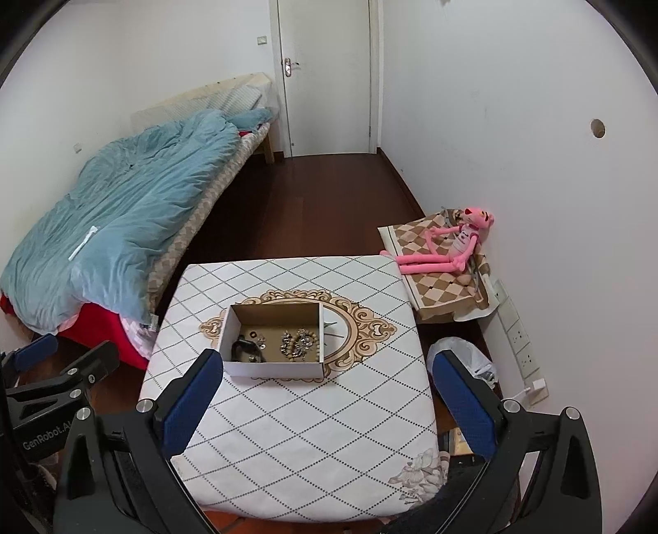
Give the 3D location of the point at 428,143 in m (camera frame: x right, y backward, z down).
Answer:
(0.559, -1.178, -0.753)

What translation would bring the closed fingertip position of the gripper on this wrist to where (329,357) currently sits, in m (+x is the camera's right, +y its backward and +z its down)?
(0.003, -0.324, 0.107)

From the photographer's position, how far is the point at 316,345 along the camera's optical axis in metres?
0.47

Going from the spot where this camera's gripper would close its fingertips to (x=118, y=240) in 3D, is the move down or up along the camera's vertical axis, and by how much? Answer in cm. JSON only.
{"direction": "up", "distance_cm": 14.1}

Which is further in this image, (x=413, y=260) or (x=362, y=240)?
(x=362, y=240)

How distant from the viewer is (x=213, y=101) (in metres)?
1.69

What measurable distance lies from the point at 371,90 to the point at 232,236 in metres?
1.81

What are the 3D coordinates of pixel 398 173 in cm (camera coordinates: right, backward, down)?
(56.2, -181.8, -83.5)

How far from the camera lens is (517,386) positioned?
1.925 feet

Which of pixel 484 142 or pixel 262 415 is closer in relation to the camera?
pixel 262 415

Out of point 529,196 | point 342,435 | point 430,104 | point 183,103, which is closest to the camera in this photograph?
point 342,435

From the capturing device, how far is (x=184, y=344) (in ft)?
1.55

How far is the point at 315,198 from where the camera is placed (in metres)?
1.72

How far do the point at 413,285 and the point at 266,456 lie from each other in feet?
2.37

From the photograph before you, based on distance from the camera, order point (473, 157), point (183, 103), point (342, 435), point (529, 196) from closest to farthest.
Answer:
point (342, 435) < point (529, 196) < point (473, 157) < point (183, 103)

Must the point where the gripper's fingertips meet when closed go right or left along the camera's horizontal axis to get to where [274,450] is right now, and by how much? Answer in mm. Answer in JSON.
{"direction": "left", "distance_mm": 86}

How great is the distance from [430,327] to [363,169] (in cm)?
161.0

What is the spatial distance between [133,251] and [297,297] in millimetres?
461

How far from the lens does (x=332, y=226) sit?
148.4cm

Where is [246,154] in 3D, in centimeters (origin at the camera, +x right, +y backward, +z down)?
(-50.3, -139.3, -77.9)

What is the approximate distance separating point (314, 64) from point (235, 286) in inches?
86.22

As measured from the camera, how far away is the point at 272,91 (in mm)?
1734

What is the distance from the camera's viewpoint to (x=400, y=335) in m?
0.48

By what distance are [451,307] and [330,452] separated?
637 mm

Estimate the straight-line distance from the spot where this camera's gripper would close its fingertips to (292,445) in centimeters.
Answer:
31.8

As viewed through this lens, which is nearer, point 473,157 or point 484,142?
point 484,142

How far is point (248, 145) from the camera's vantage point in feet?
4.66
